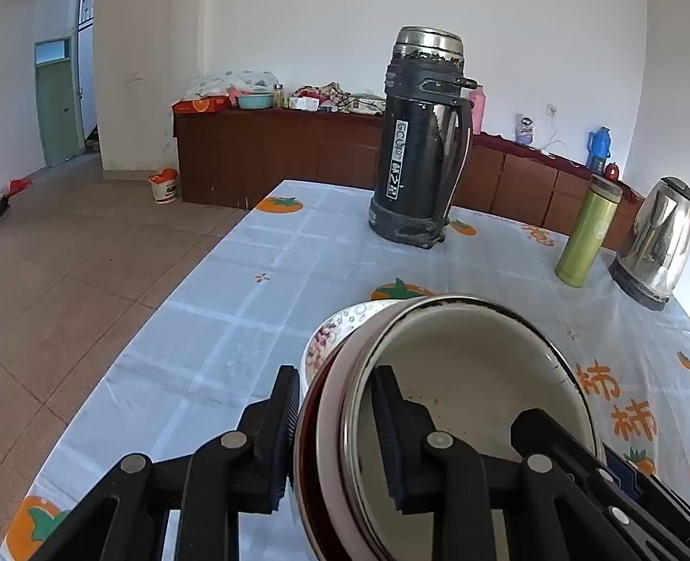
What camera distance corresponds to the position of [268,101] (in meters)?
2.142

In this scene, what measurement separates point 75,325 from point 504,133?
3.037 meters

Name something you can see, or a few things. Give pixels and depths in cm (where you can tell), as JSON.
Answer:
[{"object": "steel kettle", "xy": [657, 240]}, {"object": "table", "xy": [242, 306], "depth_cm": 37.1}, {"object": "tall black thermos", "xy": [417, 142], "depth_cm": 43.8}, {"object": "green flask", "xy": [586, 235], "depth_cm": 43.7}, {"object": "steel bowl", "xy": [472, 372], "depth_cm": 13.1}]

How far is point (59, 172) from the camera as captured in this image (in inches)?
138.86

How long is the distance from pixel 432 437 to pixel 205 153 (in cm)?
270.4

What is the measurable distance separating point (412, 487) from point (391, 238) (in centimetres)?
48.0

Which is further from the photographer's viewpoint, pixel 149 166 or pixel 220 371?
pixel 149 166

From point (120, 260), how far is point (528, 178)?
8.951 feet

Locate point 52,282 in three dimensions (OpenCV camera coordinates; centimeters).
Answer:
(-191.0, 0.2, 159.0)

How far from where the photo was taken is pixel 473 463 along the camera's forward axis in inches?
2.63

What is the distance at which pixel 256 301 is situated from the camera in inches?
14.94

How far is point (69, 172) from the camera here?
11.516 ft

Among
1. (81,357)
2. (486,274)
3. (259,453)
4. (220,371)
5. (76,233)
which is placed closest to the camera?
(259,453)

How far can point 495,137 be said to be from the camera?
212.4 cm

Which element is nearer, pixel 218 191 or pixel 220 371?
pixel 220 371

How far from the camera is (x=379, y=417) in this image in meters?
0.091

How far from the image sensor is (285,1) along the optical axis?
75.71 inches

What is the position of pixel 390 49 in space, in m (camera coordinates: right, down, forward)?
(0.344, -1.684, 2.024)
